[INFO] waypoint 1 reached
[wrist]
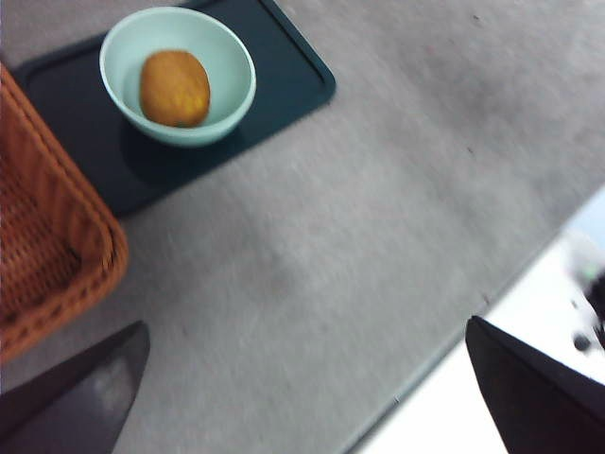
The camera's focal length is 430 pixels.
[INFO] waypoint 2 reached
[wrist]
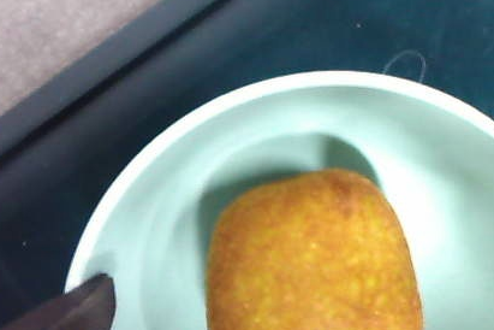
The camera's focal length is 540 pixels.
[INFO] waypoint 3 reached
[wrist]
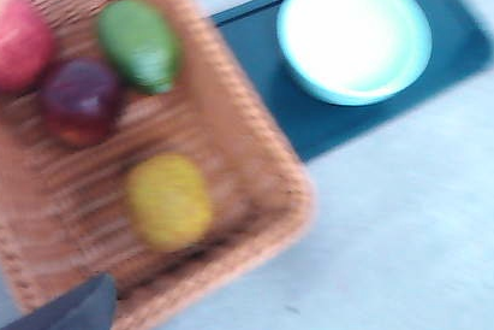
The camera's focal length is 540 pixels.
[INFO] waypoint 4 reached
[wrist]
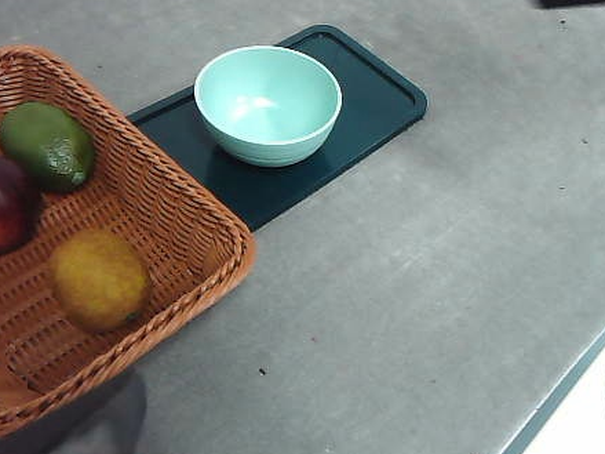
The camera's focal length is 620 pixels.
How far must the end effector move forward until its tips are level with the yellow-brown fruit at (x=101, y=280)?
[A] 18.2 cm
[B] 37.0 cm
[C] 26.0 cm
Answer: [C] 26.0 cm
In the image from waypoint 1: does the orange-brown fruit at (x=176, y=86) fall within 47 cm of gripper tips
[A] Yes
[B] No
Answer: [A] Yes
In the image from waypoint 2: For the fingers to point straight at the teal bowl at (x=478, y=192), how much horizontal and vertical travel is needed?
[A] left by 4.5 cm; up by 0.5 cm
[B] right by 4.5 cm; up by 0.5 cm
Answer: [B] right by 4.5 cm; up by 0.5 cm
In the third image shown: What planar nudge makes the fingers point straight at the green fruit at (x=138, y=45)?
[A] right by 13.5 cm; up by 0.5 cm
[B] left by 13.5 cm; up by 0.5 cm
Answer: [B] left by 13.5 cm; up by 0.5 cm
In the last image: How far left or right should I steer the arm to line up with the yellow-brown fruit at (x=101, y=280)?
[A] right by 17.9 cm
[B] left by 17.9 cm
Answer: [B] left by 17.9 cm
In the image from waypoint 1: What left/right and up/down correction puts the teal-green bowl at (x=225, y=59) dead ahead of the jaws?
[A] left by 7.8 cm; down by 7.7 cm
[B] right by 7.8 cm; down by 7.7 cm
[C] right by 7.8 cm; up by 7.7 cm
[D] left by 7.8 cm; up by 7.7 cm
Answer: [D] left by 7.8 cm; up by 7.7 cm
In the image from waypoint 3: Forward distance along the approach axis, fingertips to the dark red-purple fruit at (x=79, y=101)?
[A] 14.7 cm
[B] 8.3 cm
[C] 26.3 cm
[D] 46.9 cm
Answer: [C] 26.3 cm
